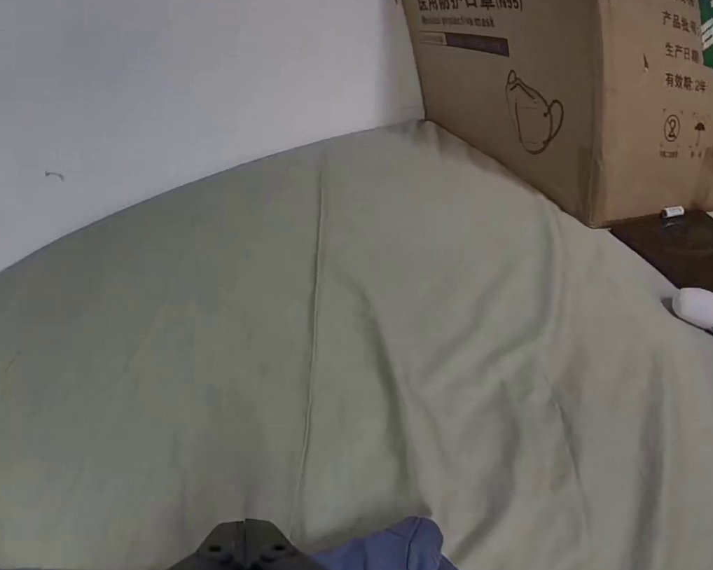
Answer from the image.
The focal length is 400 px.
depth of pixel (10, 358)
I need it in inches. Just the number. 17.9
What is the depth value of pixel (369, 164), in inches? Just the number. 29.4
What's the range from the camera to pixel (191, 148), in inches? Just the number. 34.2
